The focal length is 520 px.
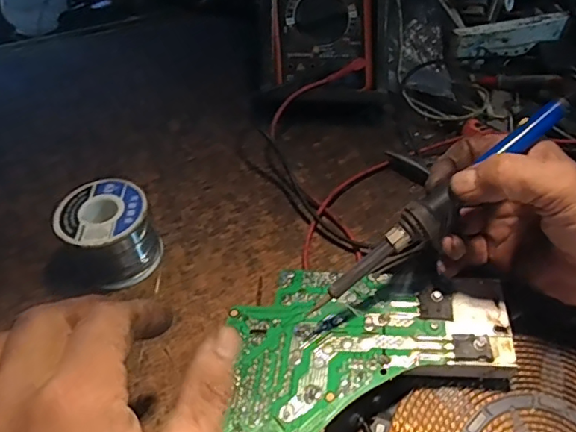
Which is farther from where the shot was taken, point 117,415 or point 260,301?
point 260,301

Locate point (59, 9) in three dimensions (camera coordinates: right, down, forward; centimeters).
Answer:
(-73.9, -68.8, 181.6)

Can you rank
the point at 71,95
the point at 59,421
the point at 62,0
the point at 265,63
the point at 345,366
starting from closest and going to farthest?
the point at 59,421, the point at 345,366, the point at 265,63, the point at 71,95, the point at 62,0

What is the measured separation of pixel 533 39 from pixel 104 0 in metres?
1.720

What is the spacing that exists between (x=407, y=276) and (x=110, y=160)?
261mm

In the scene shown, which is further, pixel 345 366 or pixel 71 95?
pixel 71 95

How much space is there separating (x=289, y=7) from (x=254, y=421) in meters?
0.323

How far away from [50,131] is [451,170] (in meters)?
0.338

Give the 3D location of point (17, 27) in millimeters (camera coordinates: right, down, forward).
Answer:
(-856, -614, 1806)

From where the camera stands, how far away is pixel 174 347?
342 millimetres

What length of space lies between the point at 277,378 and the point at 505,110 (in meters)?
0.324

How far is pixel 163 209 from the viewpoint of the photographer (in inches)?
16.23

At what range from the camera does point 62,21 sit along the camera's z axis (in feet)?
6.059

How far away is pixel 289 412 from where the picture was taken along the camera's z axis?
0.278 metres

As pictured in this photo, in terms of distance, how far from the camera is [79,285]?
0.369m

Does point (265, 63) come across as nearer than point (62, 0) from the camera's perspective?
Yes

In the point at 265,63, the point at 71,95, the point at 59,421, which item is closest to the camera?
the point at 59,421

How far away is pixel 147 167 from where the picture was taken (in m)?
0.441

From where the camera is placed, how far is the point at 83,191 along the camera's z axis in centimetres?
35.9

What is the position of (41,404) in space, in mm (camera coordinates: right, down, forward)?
(-83, 64, 204)

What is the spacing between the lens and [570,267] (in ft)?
0.923

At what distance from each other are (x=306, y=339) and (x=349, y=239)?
9.7 centimetres

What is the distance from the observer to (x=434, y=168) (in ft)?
1.000
